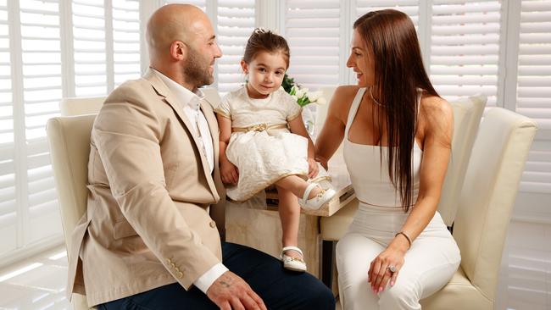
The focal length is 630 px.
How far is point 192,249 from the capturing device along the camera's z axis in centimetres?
156

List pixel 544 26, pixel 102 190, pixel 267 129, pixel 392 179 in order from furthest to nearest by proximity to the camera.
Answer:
pixel 544 26
pixel 267 129
pixel 392 179
pixel 102 190

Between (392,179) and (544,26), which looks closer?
(392,179)

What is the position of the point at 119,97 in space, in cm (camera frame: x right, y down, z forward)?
(-42, -15, 170)

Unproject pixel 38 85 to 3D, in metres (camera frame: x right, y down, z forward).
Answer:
(-1.47, -0.43, 3.90)

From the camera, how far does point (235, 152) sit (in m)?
2.14

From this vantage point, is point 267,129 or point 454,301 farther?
point 267,129

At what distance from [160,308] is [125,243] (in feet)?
0.67

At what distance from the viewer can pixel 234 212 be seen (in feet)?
7.69

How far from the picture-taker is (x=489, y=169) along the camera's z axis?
200 cm

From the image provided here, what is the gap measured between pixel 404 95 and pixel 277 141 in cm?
46

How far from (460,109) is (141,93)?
1723 millimetres

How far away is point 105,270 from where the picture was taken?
1648 mm

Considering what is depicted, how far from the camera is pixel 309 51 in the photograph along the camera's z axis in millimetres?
5082

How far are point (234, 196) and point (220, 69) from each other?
3.16 m

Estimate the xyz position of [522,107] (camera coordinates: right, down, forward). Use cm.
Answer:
(180, -35, 458)

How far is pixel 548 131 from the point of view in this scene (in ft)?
14.9

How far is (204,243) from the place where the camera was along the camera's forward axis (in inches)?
69.6

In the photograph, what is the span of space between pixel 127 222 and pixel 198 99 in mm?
489

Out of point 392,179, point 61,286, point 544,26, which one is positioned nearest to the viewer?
point 392,179

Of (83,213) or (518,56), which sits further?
(518,56)

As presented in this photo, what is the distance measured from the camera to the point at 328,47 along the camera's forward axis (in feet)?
16.6

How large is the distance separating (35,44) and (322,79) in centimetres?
222
